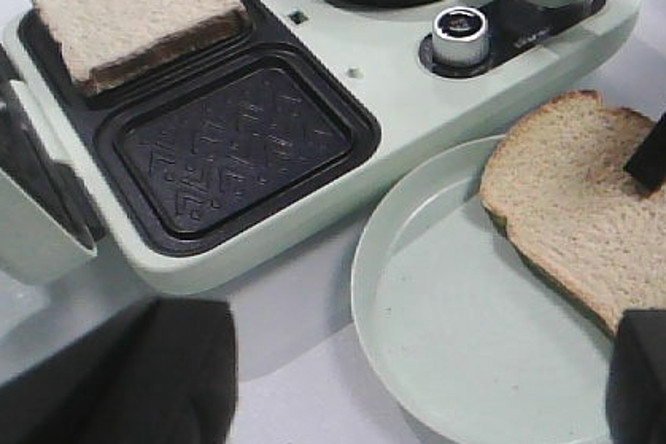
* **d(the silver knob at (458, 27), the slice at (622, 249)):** 6 in
